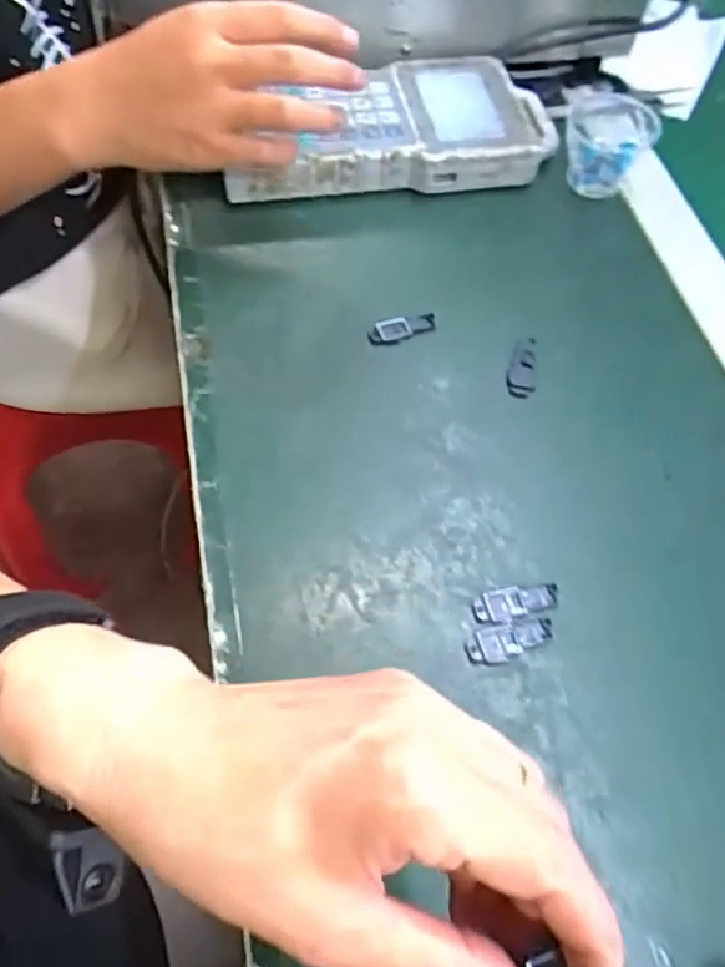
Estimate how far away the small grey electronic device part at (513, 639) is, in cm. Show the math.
Opposite edges: (465, 650), (552, 636)
Physical span ≈ 4.0 cm
Span in pixels = √((552 - 465)² + (650 - 636)²) = 88 px
Focal length ≈ 730 px
Distance = focal length · physical span / span in pixels = 730 · 4.0 / 88 = 33.2 cm
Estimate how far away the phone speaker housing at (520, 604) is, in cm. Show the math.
Opposite edges: (471, 610), (558, 594)
Physical span ≈ 4.1 cm
Span in pixels = √((558 - 471)² + (610 - 594)²) = 88 px
Distance = focal length · physical span / span in pixels = 730 · 4.1 / 88 = 34.0 cm
